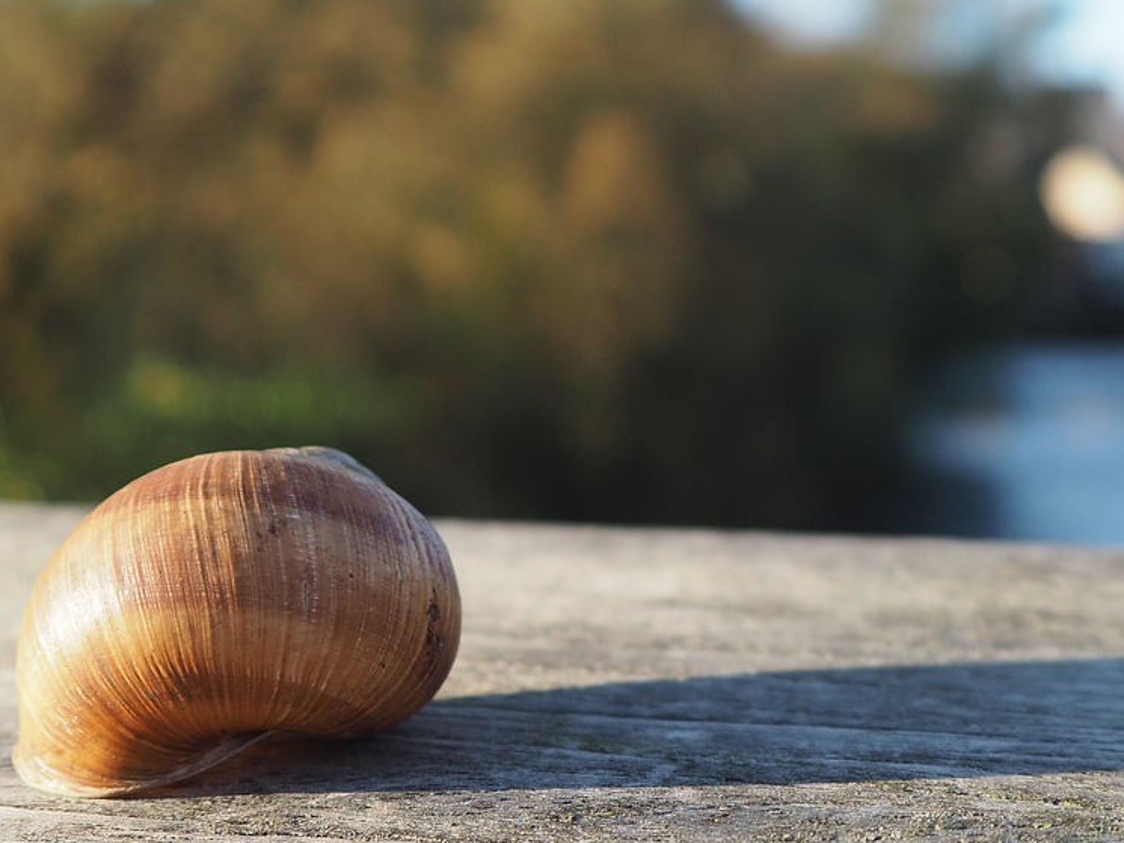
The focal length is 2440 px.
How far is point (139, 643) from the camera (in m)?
0.201
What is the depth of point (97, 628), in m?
0.201
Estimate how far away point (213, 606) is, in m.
0.201
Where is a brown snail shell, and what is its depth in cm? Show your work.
Pixel: (228, 619)
Edge pixels: (20, 697), (441, 542)
Apparent span = √((441 - 20)² + (697 - 542)²) = 449 px
Actual span ≈ 3.7 cm
Depth = focal length × actual span / apparent span = 2440 × 3.7 / 449 = 20.1 cm
